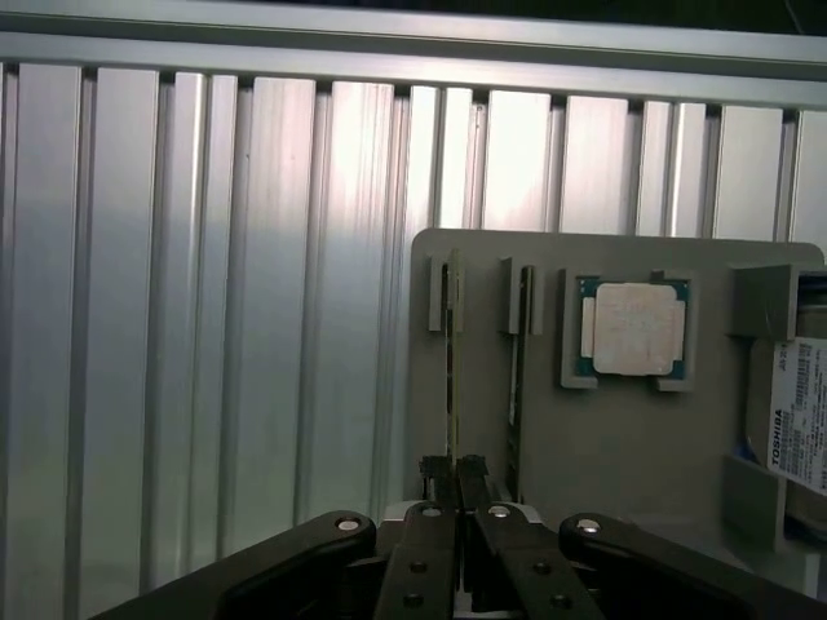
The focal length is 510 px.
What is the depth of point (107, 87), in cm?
25.7
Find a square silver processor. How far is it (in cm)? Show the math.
Pixel: (633, 322)
Edge pixels: (583, 329), (684, 329)
Apparent size = 684 - 583 = 101 px
Physical size: about 4.8 cm
Depth = focal length * physical size / apparent size = 510 * 4.8 / 101 = 24.2 cm
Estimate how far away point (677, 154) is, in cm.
25.8
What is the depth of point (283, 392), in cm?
26.0
